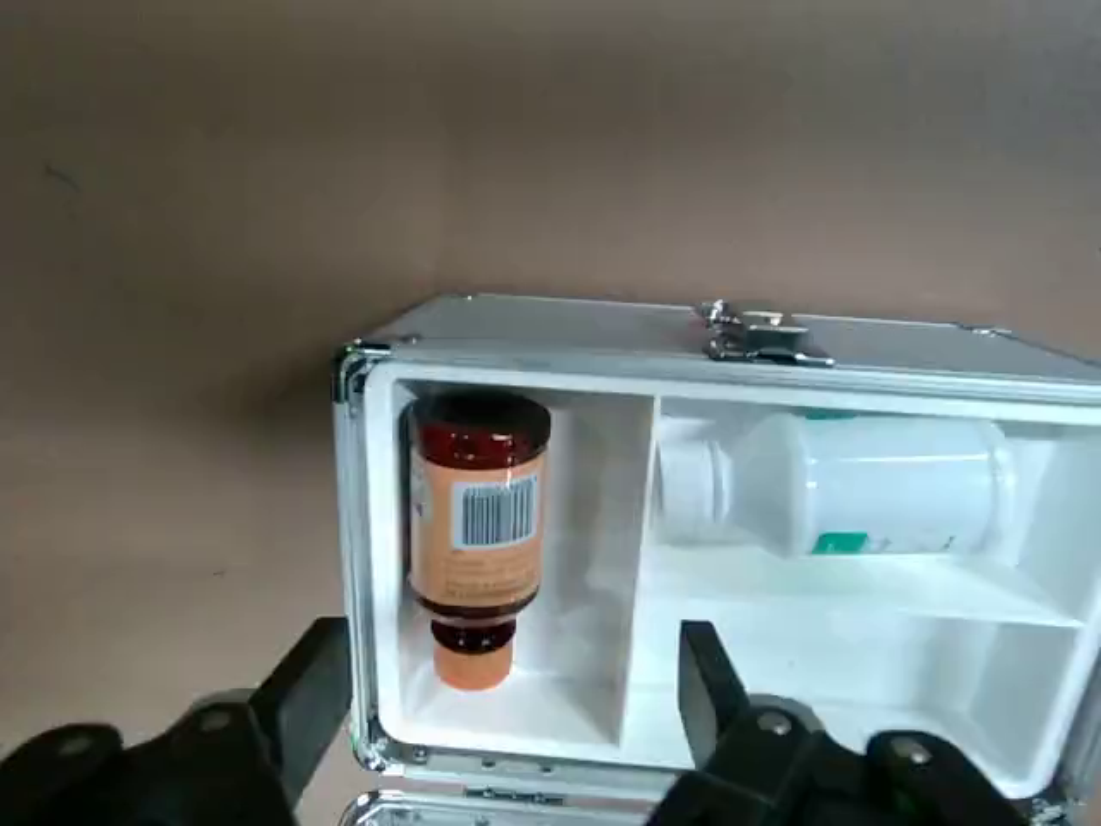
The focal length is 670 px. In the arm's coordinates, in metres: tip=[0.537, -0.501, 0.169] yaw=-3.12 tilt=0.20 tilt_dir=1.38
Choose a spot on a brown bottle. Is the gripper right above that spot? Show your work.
Brown bottle: at (487, 517)
Going straight down, the gripper lands at: (537, 530)
Offset right in the picture ≈ -0.015 m
Offset up in the picture ≈ 0.007 m
Picture right, in the arm's axes = (cos(yaw), sin(yaw)) = (cos(-3.12), sin(-3.12)) = (-1.000, -0.022)
Picture up, in the arm's axes = (-sin(yaw), cos(yaw)) = (0.022, -1.000)
Move = offset right × picture right + offset up × picture up = -0.015 × (-1.000, -0.022) + 0.007 × (0.022, -1.000) = (0.015, -0.007) m
Goal = tip + move = (0.537, -0.501) + (0.015, -0.007) = (0.552, -0.508) m
Distance to move = √(0.015² + (-0.007)²) = 0.017 m
Lined up (within 0.02 m)? 0.017 < 0.02, so yes
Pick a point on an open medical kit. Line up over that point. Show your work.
Open medical kit: at (566, 327)
Going straight down, the gripper lands at: (537, 530)
Offset right in the picture ≈ 0.007 m
Offset up in the picture ≈ 0.056 m
Picture right, in the arm's axes = (cos(yaw), sin(yaw)) = (cos(-3.12), sin(-3.12)) = (-1.000, -0.022)
Picture up, in the arm's axes = (-sin(yaw), cos(yaw)) = (0.022, -1.000)
Move = offset right × picture right + offset up × picture up = 0.007 × (-1.000, -0.022) + 0.056 × (0.022, -1.000) = (-0.006, -0.056) m
Goal = tip + move = (0.537, -0.501) + (-0.006, -0.056) = (0.531, -0.557) m
Distance to move = √((-0.006)² + (-0.056)²) = 0.056 m
Lined up already (within 0.02 m)? 0.056 ≥ 0.02, so no
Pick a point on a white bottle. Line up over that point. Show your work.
White bottle: at (897, 491)
Going straight down, the gripper lands at: (537, 530)
Offset right in the picture ≈ 0.104 m
Offset up in the picture ≈ 0.018 m
Picture right, in the arm's axes = (cos(yaw), sin(yaw)) = (cos(-3.12), sin(-3.12)) = (-1.000, -0.022)
Picture up, in the arm's axes = (-sin(yaw), cos(yaw)) = (0.022, -1.000)
Move = offset right × picture right + offset up × picture up = 0.104 × (-1.000, -0.022) + 0.018 × (0.022, -1.000) = (-0.104, -0.020) m
Goal = tip + move = (0.537, -0.501) + (-0.104, -0.020) = (0.433, -0.521) m
Distance to move = √((-0.104)² + (-0.020)²) = 0.106 m
Lined up already (within 0.02 m)? 0.106 ≥ 0.02, so no
